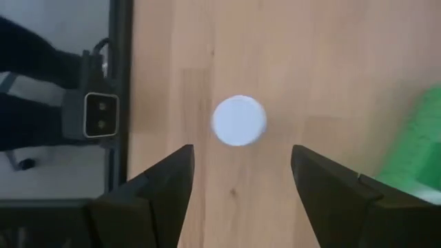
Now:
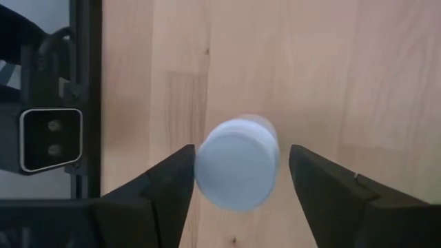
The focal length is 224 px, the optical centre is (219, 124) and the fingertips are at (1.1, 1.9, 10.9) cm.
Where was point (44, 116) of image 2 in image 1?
[96, 100]
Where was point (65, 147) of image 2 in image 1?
[107, 124]
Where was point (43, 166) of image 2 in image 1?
[96, 134]
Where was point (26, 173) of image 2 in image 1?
[86, 139]
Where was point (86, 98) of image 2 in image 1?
[120, 90]
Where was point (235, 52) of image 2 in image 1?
[232, 53]
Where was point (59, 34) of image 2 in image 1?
[102, 43]
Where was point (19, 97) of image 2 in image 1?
[79, 85]
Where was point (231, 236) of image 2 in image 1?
[231, 188]
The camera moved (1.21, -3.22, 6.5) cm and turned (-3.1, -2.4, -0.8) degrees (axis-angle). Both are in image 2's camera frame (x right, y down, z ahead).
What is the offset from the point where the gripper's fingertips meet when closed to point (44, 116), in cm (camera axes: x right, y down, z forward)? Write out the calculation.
Match in image 1: (96, 100)
Lens distortion: small
Without the rotation = (96, 100) rotated by (3.1, 2.4, 0.8) degrees = (108, 87)
Parallax in x = 108 - 44 = 64 px
Pixels from centre = 108 - 219 = -111 px
Depth = (focal length * move right - pixels from centre * move ahead) / parallax = (224 * 1.21 - (-111) * 6.5) / 64 = (271.04 - (-721.5)) / 64 = 992.54 / 64 = 15.5 cm
Right of the camera ~ -12.3 cm
Down from the camera ~ -0.5 cm
Offset = (right, down, depth) - fingertips = (-12.3, -0.5, 15.5) - (1.1, 1.9, 10.9) = (-13.4, -2.4, 4.6) cm
Between the fingers? no
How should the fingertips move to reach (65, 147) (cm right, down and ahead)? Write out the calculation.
Match in image 1: (107, 124)
Lens distortion: small
Without the rotation = (107, 124) rotated by (3.1, 2.4, 0.8) degrees = (118, 111)
Parallax in x = 118 - 65 = 53 px
Pixels from centre = 118 - 219 = -101 px
Depth = (focal length * move right - pixels from centre * move ahead) / parallax = (224 * 1.21 - (-101) * 6.5) / 53 = (271.04 - (-656.5)) / 53 = 927.54 / 53 = 17.5 cm
Right of the camera ~ -12.2 cm
Down from the camera ~ 1.9 cm
Offset = (right, down, depth) - fingertips = (-12.2, 1.9, 17.5) - (1.1, 1.9, 10.9) = (-13.3, 0.0, 6.6) cm
Between the fingers? no
